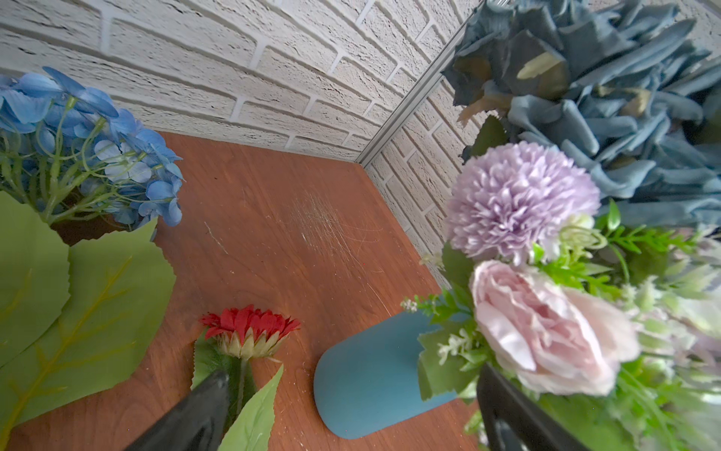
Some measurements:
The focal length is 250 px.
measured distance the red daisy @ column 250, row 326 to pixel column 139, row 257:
4.1 inches
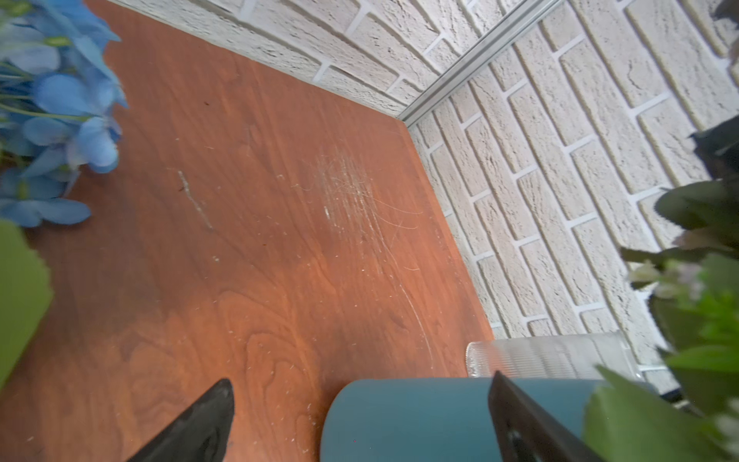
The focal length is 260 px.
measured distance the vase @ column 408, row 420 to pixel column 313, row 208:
8.8 inches
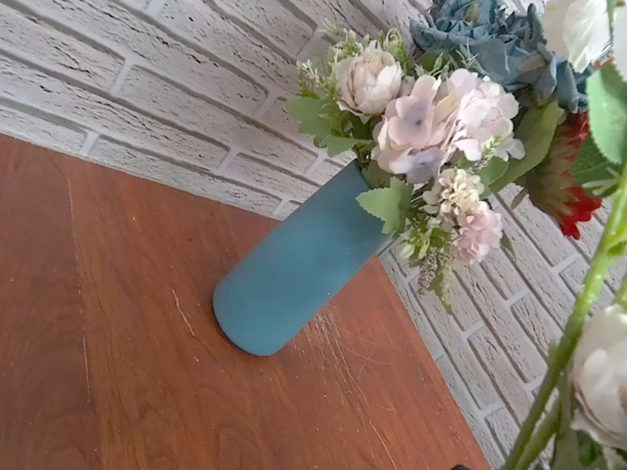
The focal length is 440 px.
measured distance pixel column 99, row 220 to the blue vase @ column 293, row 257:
8.1 inches
